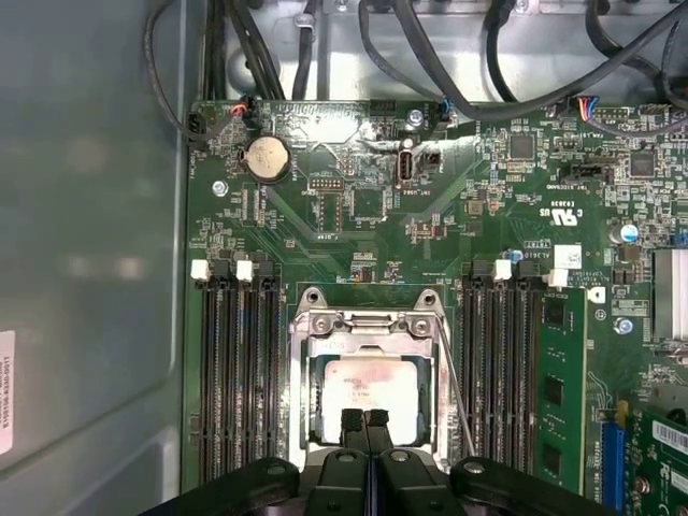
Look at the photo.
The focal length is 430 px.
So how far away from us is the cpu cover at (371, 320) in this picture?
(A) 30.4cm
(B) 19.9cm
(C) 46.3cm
(B)
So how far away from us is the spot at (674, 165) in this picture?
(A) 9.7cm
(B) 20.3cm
(B)
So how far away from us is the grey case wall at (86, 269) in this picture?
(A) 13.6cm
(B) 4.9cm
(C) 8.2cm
(A)
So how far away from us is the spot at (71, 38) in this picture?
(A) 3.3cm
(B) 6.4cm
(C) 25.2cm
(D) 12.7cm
(D)
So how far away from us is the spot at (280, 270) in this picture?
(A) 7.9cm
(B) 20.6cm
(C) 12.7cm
(B)
